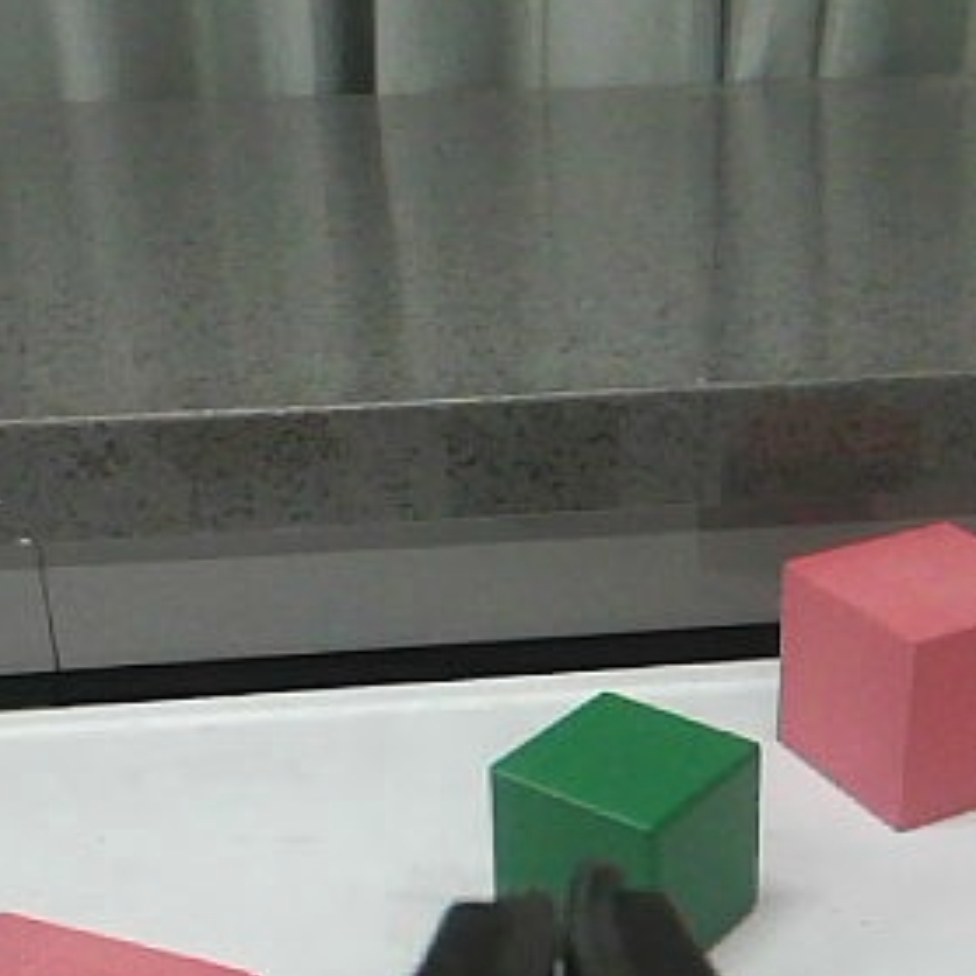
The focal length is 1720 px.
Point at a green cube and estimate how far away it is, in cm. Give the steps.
Position in the image: (627, 785)
Endpoints: (490, 774), (757, 846)
Span in the image = sqrt((757 - 490)**2 + (846 - 774)**2) = 277 px
Real span ~ 6.8 cm
Depth = focal length * real span / span in the image = 1720 * 6.8 / 277 = 42.2 cm
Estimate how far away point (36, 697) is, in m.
0.544
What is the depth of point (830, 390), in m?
0.516
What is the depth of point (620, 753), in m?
0.415
